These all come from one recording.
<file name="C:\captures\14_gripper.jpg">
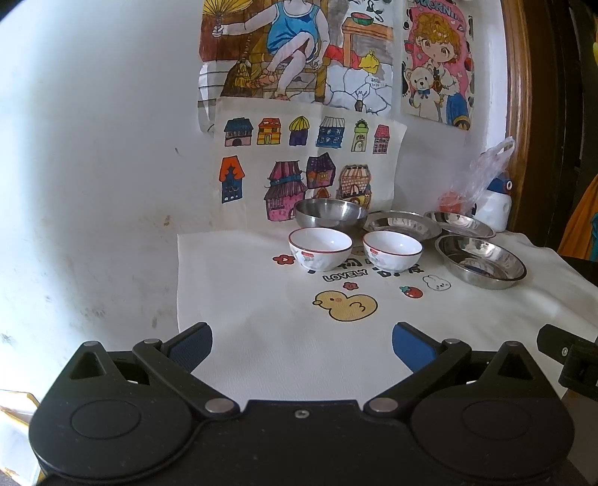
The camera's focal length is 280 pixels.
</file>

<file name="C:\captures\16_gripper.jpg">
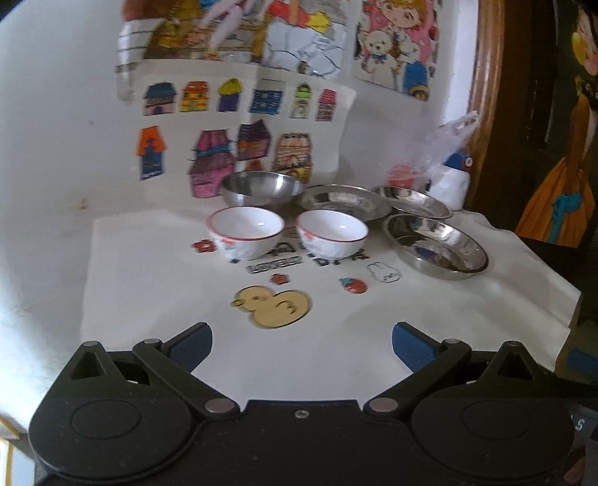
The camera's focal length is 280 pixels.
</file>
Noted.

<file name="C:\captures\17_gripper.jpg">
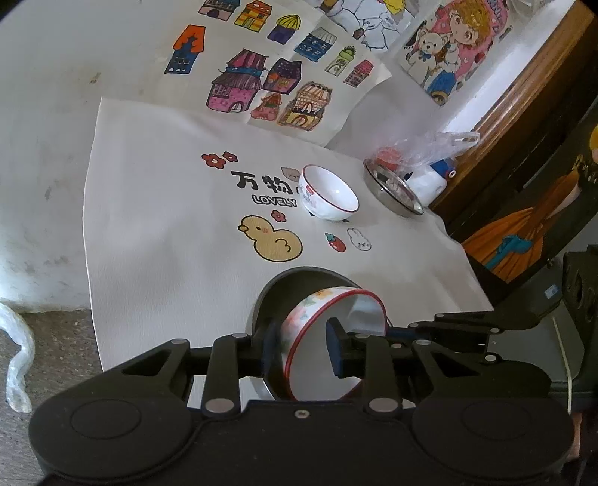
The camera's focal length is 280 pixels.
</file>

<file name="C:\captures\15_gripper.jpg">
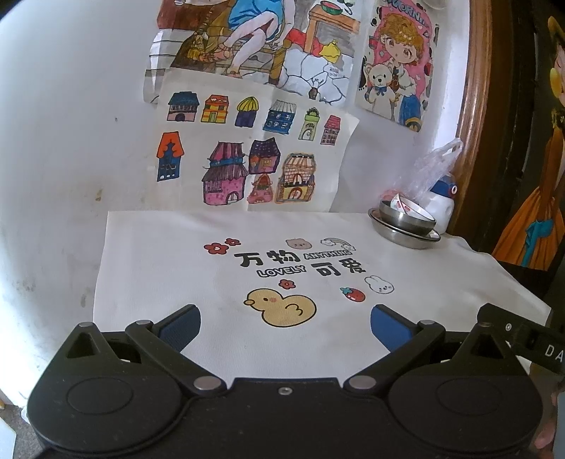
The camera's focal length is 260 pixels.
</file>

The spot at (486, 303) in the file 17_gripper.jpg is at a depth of 55.4 centimeters.
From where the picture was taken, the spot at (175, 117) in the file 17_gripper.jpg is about 33.7 centimeters away.
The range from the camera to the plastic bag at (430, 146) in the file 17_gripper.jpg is 55.4 centimeters.
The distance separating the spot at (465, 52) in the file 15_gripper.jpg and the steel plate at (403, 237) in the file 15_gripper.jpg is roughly 63.4 centimeters.
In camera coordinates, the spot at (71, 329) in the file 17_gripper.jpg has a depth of 59.2 centimeters.
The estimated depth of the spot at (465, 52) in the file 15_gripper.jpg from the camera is 48.3 centimeters.
